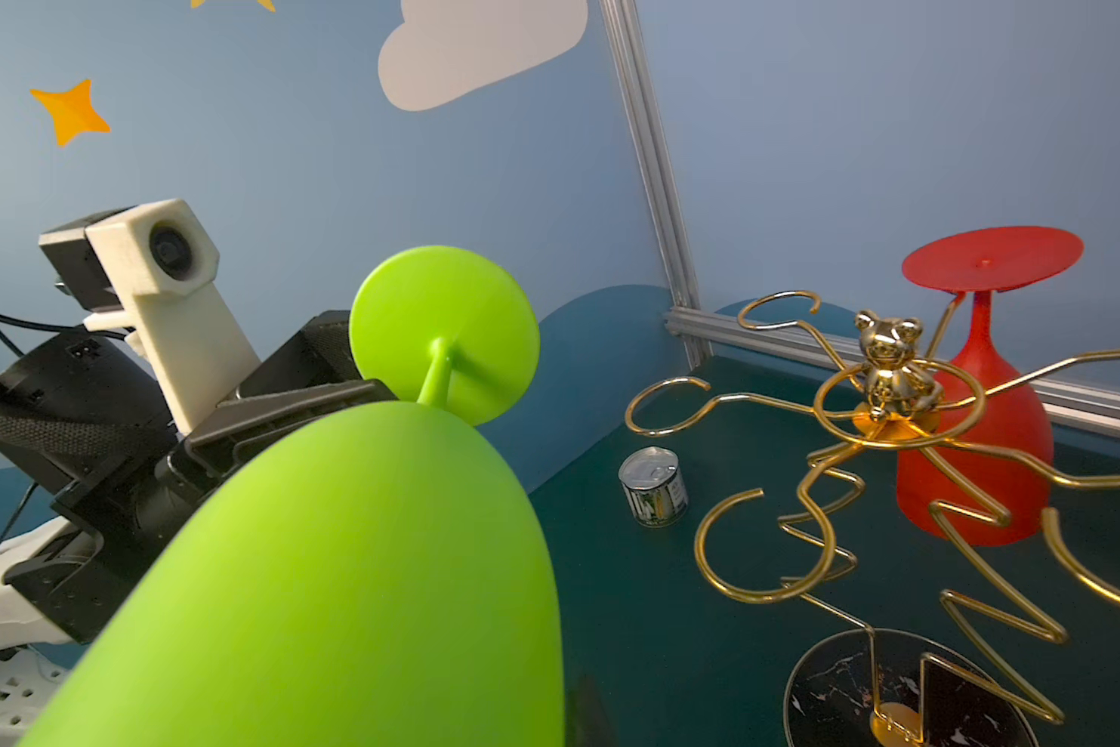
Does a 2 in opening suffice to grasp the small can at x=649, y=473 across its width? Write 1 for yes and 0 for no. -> 0
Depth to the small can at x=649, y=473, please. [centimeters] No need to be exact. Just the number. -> 64
